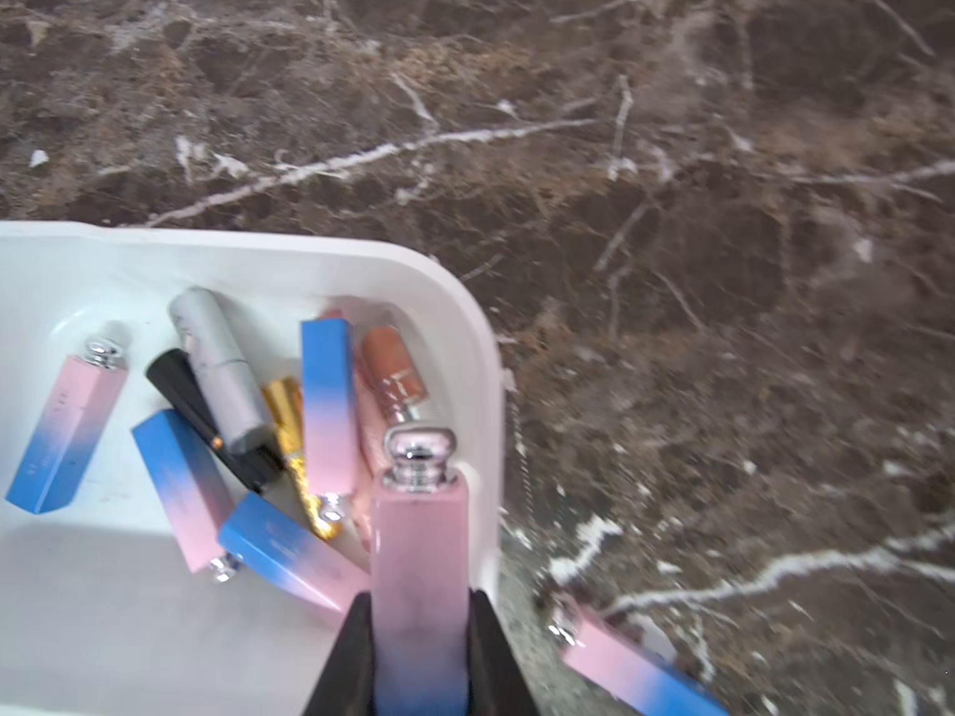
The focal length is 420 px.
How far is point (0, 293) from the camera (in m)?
0.19
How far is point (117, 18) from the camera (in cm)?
24.5
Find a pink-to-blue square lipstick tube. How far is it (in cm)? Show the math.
Position in the image: (189, 483)
Endpoints: (159, 412), (228, 578)
Size in pixels = √((228 - 159)² + (578 - 412)²) = 180 px
Real size ≈ 7.8 cm
Distance from the camera = focal length × real size / size in pixels = 420 × 7.8 / 180 = 18.2 cm
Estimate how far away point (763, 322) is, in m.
0.21
